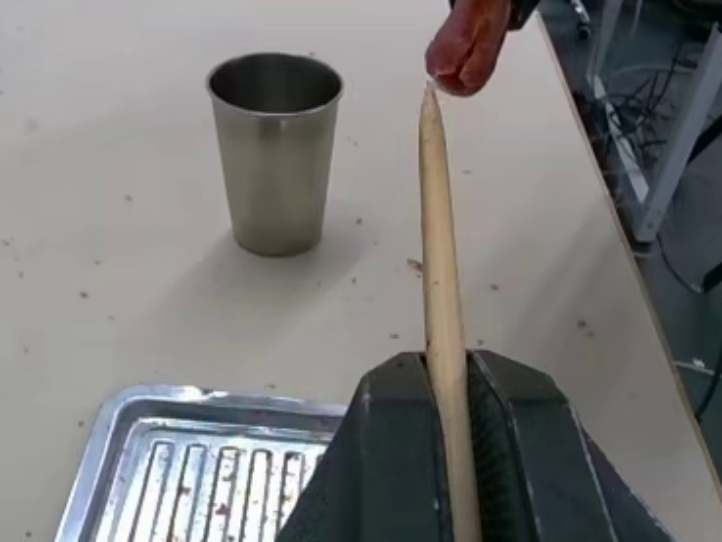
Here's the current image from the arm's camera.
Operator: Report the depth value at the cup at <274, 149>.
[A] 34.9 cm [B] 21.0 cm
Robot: [A]
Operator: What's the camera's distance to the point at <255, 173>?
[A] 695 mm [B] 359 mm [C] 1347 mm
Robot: [B]
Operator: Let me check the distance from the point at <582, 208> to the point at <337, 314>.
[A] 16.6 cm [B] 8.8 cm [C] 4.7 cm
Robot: [A]
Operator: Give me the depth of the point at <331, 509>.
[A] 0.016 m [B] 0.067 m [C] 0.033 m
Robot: [B]
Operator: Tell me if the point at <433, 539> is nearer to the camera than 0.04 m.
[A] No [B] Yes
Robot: [A]
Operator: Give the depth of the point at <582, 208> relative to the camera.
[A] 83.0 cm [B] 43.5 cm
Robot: [B]
